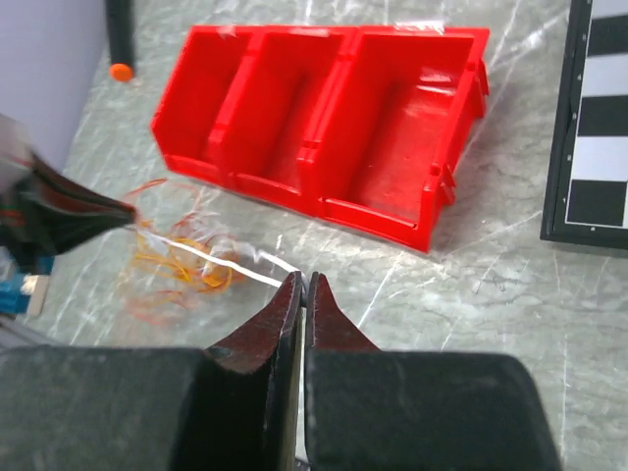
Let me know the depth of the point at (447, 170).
302 mm
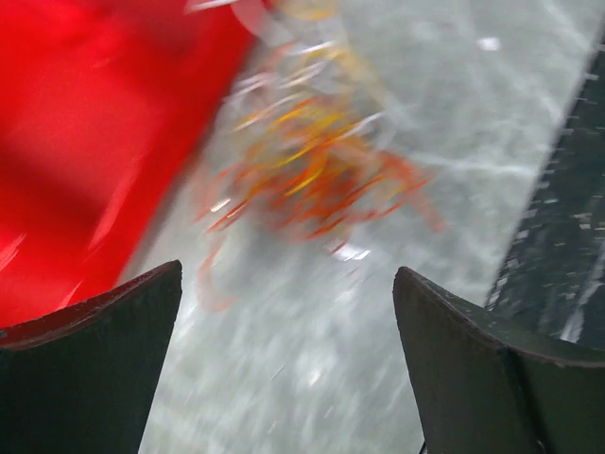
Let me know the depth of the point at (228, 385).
280 mm
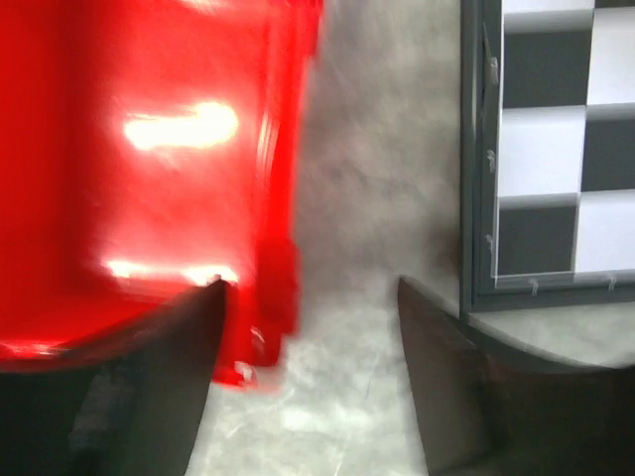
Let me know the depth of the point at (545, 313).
199 mm
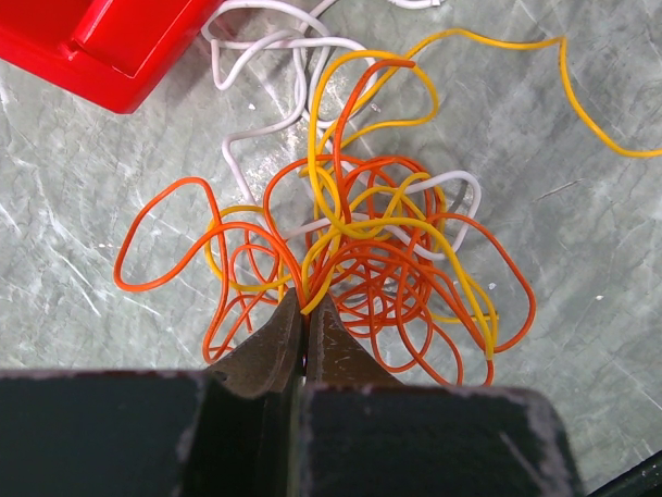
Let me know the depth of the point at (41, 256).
212 mm
